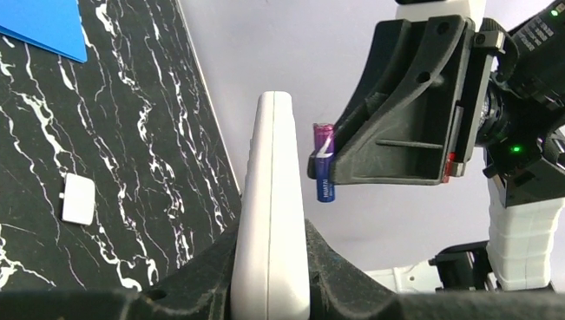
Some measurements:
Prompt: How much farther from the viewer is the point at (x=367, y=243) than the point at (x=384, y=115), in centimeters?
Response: 62.0

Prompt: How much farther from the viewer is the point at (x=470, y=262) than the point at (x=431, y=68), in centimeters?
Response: 28.8

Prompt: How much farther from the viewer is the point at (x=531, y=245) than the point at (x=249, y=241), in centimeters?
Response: 31.9

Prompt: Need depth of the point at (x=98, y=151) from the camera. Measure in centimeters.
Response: 42.4

